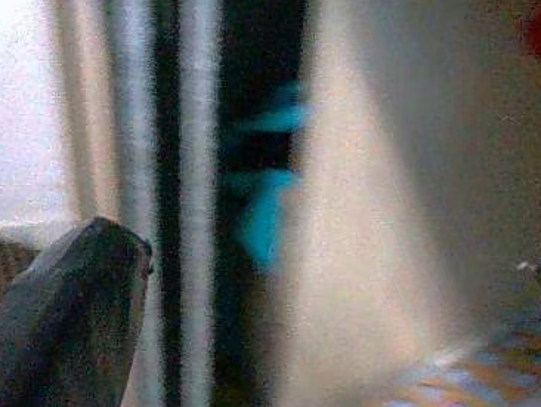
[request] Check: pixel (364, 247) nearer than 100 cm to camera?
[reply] yes
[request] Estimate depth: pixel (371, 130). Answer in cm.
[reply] Estimated at 47.9 cm.
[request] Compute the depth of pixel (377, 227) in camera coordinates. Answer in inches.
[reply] I'd say 21.1 in.
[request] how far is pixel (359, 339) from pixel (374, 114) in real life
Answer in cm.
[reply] 25.2 cm
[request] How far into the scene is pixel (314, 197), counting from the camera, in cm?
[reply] Looks like 49.4 cm.
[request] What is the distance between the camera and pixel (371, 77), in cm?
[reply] The depth is 45.3 cm.
